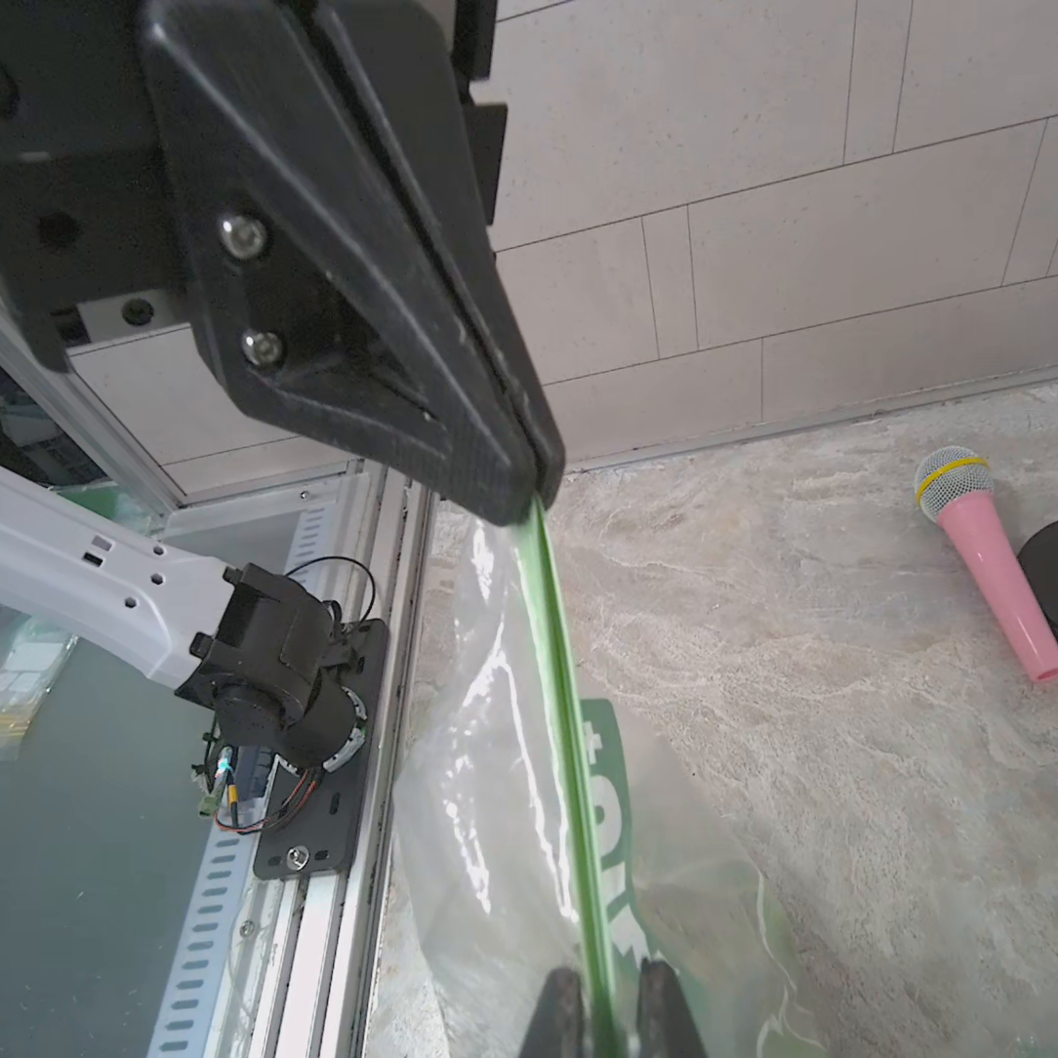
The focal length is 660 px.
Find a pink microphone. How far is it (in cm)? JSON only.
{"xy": [956, 473], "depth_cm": 48.0}
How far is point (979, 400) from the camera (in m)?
0.58
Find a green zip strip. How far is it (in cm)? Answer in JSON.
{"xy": [597, 1018], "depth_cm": 7.9}
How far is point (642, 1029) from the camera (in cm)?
7.7
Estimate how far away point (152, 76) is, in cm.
10.2
